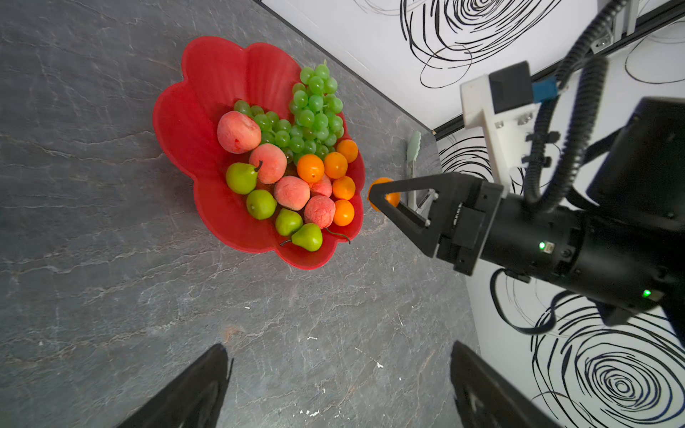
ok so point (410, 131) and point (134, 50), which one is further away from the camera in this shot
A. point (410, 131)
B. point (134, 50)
A
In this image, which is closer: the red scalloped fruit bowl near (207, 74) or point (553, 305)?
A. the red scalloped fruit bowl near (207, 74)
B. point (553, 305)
A
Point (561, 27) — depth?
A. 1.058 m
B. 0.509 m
B
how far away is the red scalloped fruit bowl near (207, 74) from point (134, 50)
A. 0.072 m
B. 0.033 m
A
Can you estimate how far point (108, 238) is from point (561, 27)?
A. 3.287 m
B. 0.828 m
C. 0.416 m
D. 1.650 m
B
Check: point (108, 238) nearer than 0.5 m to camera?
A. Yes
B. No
A
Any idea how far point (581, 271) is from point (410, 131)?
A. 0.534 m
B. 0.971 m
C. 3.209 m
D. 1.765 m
A
